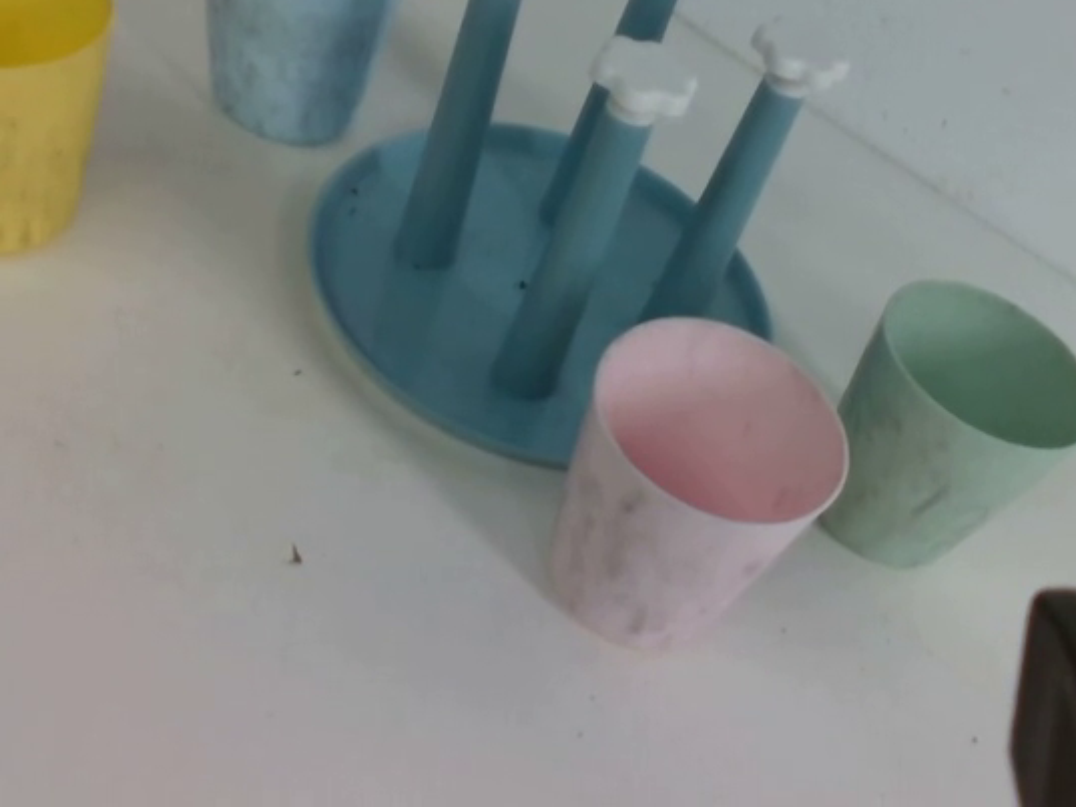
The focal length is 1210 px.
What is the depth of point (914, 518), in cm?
42.0
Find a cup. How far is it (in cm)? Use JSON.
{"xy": [954, 426], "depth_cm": 38.2}
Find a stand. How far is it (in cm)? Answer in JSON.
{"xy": [412, 316], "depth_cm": 45.2}
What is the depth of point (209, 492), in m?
0.38
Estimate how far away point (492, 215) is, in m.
0.51
